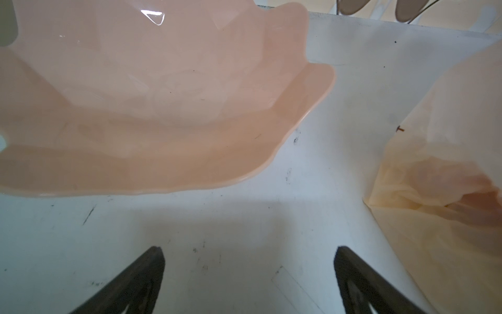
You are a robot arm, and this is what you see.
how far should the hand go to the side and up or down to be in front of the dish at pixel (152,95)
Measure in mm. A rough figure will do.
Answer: left by 101 millimeters and up by 59 millimeters
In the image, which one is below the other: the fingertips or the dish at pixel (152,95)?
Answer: the fingertips
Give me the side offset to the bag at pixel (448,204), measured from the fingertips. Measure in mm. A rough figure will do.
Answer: right by 156 millimeters
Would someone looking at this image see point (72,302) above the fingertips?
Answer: no
